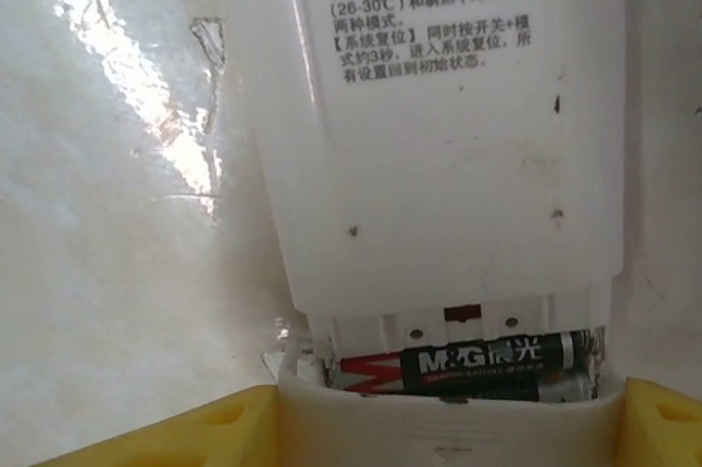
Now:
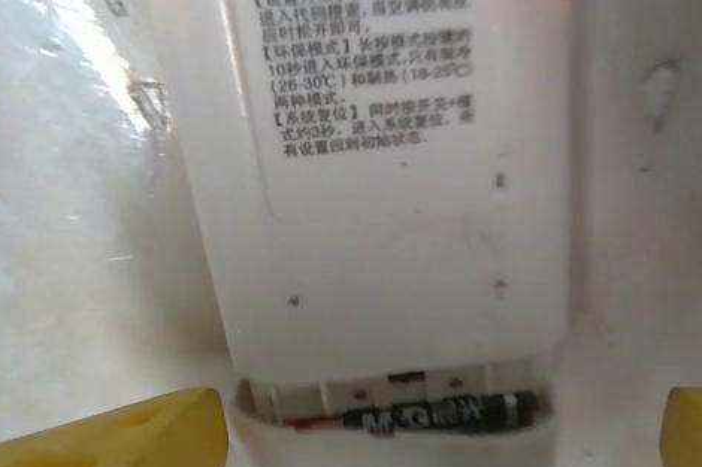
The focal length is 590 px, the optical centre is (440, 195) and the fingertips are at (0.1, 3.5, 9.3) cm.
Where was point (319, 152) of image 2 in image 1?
[378, 77]
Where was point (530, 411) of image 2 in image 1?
[587, 354]
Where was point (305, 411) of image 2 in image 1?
[363, 348]
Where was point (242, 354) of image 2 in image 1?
[301, 287]
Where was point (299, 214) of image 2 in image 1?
[358, 141]
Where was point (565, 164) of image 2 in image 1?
[622, 93]
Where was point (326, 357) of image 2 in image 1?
[383, 290]
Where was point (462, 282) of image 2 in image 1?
[519, 211]
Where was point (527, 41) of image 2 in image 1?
out of view
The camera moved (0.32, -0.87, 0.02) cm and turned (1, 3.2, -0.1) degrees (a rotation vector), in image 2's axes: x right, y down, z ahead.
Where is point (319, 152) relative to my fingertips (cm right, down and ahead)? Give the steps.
Same point in image 1: (378, 77)
Lens distortion: small
Corrected for the turn = (378, 77) rotated by (-1, -3.2, 0.1) degrees = (345, 87)
Disparity in y = 87 - 152 = -65 px
Pixels from centre = 87 - 195 = -108 px
Depth = (focal length · move down - pixels from centre · move ahead) / disparity = (590 · (-0.87) - (-108) · 0.02) / (-65) = (-513.3 - (-2.16)) / (-65) = -511.14 / (-65) = 7.9 cm
Right of the camera = (x - centre x) · depth / focal length = (319 - 440) · 7.9 / 590 = -1.6 cm
Down from the camera = (y - centre y) · depth / focal length = (152 - 195) · 7.9 / 590 = -0.6 cm
Offset = (right, down, depth) - fingertips = (-1.6, -0.6, 7.9) - (0.1, 3.5, 9.3) = (-1.7, -4.1, -1.4) cm
If I closed now, would that point be between the fingertips? no
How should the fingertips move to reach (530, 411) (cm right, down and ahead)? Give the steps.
Same point in image 1: (587, 354)
Lens distortion: small
Corrected for the turn = (587, 354) rotated by (-1, -3.2, 0.1) degrees = (553, 363)
Disparity in y = 363 - 411 = -48 px
Pixels from centre = 363 - 195 = 168 px
Depth = (focal length · move down - pixels from centre · move ahead) / disparity = (590 · (-0.87) - 168 · 0.02) / (-48) = (-513.3 - 3.36) / (-48) = -516.66 / (-48) = 10.8 cm
Right of the camera = (x - centre x) · depth / focal length = (530 - 440) · 10.8 / 590 = 1.6 cm
Down from the camera = (y - centre y) · depth / focal length = (411 - 195) · 10.8 / 590 = 4.0 cm
Offset = (right, down, depth) - fingertips = (1.6, 4.0, 10.8) - (0.1, 3.5, 9.3) = (1.5, 0.5, 1.5) cm
If I closed now, would that point be between the fingertips? maybe
